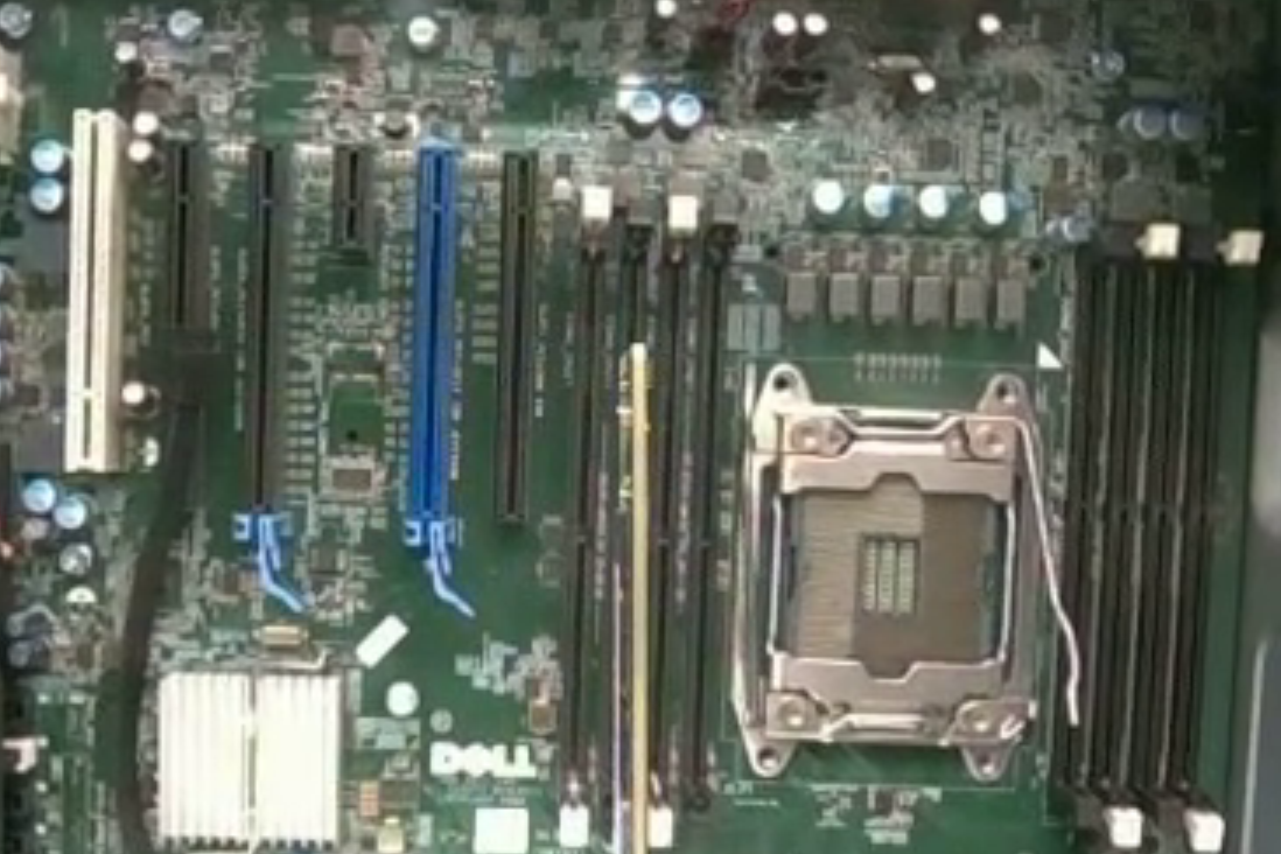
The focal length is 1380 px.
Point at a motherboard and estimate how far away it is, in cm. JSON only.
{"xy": [719, 463], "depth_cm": 34.4}
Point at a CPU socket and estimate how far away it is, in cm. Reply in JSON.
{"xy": [883, 607], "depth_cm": 34.5}
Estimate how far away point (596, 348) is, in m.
0.341
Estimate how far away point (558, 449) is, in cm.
34.3
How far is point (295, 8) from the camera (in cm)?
33.8
